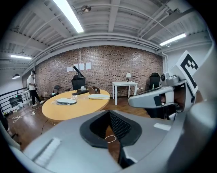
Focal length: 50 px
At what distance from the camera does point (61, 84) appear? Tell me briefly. 1.99 meters.
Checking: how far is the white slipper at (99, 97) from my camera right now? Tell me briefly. Looks like 0.61 meters.
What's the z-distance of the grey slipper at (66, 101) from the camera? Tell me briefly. It's about 0.47 meters away.
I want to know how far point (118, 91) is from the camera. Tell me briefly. Close to 2.28 meters.
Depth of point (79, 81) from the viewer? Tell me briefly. Roughly 1.74 meters from the viewpoint.
